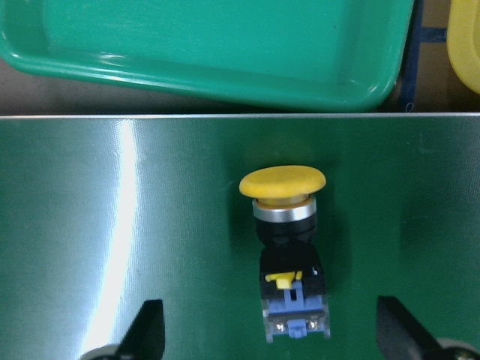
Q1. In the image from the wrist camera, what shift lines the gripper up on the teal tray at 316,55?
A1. 37 mm to the right, 130 mm up

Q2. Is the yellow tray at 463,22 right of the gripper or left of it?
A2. right

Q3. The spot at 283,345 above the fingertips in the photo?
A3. no

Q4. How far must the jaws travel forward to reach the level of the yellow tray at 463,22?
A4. 49 mm

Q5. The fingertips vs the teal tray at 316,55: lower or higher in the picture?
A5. lower

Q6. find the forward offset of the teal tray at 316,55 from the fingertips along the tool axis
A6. 83 mm

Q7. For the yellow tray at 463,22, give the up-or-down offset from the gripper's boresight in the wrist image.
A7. 141 mm up

